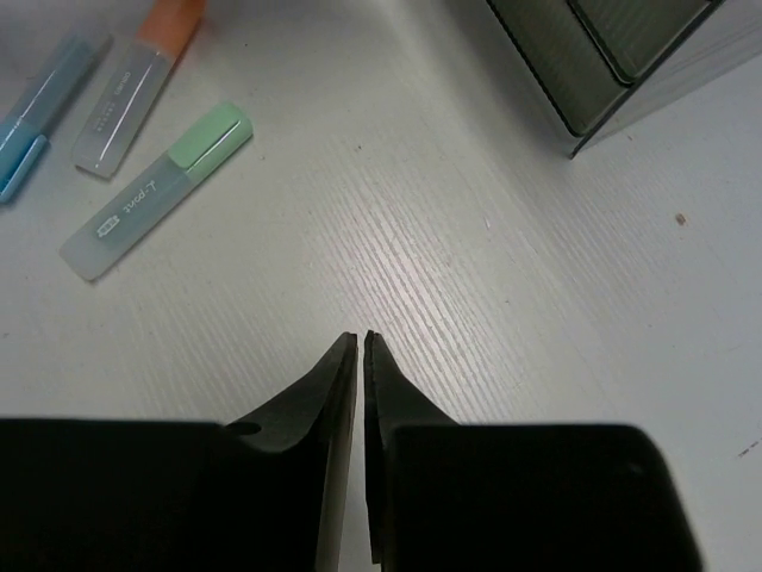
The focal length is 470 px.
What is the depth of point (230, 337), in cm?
23.9
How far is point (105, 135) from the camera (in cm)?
24.3
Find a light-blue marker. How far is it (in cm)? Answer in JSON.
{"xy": [43, 107], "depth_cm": 24.3}
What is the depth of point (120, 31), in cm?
26.8
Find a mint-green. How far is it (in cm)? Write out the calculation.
Location: (155, 192)
Opposite edges: (72, 269), (242, 112)
Apparent size = √((242 - 72)² + (269 - 112)²) = 231 px
Physical size ≈ 11.9 cm
Distance = focal length × physical size / apparent size = 470 × 11.9 / 231 = 24.2 cm
